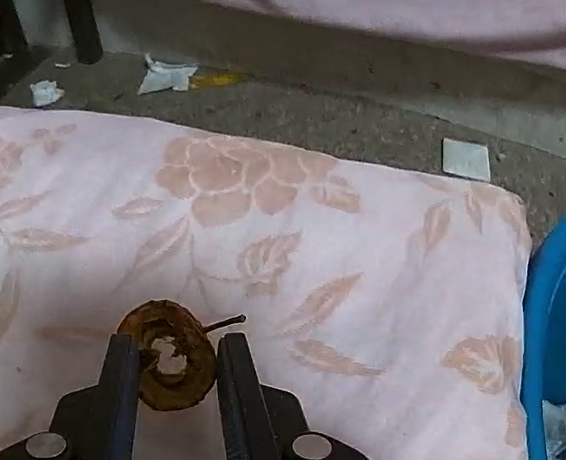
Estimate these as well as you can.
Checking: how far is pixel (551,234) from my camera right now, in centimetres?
About 20.5 centimetres
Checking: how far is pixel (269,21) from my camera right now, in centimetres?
About 98.3 centimetres
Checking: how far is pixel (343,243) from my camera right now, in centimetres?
About 16.6 centimetres
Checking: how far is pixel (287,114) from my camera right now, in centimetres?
About 101.2 centimetres
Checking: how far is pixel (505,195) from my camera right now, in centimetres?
About 20.0 centimetres
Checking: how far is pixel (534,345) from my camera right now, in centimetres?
About 16.6 centimetres
